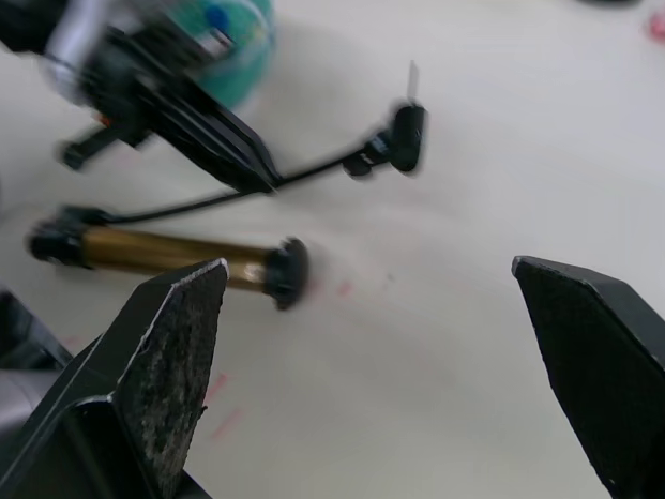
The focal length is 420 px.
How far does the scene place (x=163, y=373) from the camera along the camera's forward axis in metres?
0.067

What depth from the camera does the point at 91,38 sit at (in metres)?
0.187

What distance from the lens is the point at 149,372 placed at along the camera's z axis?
0.206 feet

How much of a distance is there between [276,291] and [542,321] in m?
0.179

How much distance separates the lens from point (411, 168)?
0.205 m

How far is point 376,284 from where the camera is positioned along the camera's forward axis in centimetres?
27.6

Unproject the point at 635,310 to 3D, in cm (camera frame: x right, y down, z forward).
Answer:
(5.0, 1.0, 6.8)

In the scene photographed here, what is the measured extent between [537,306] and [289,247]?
0.180 meters

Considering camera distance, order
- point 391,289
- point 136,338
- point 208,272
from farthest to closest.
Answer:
point 391,289 > point 208,272 > point 136,338

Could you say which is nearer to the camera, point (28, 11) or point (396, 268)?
point (28, 11)

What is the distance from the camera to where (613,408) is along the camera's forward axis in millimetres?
69

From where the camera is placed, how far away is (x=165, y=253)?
0.878 ft

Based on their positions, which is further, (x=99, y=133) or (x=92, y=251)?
(x=92, y=251)

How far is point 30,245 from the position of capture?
27.9 centimetres

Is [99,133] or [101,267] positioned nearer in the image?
[99,133]

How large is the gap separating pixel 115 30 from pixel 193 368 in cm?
18.2

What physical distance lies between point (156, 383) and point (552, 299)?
7.6cm

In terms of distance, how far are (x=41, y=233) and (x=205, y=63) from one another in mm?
166

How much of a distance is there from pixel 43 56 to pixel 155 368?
0.206m

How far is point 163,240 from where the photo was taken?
0.900 ft

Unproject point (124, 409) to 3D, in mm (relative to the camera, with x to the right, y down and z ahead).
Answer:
(-28, 22, 57)

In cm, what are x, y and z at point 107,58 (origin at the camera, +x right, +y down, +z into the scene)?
(-10.5, -9.0, 19.2)

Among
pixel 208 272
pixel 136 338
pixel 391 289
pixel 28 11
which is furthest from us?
pixel 391 289
